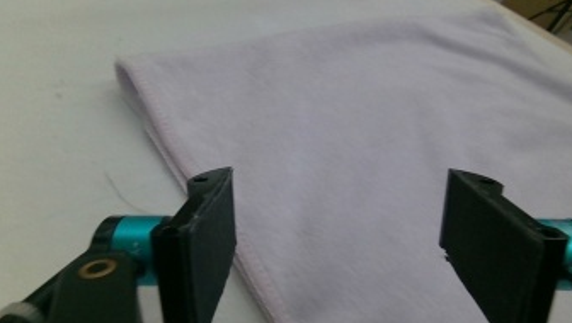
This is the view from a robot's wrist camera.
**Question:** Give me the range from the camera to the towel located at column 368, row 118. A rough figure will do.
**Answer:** 23 cm

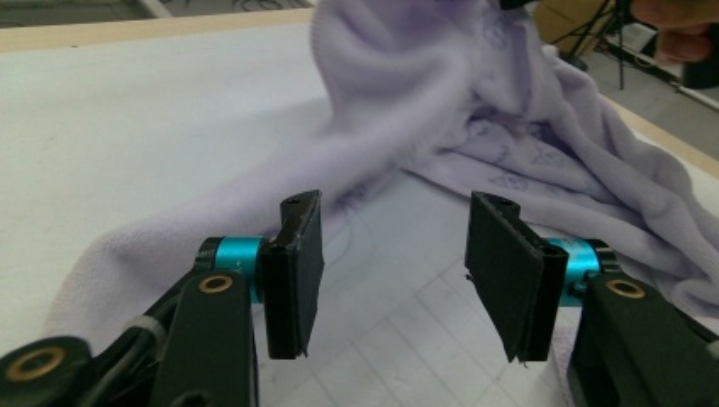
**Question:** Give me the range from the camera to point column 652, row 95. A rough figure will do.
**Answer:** 234 cm

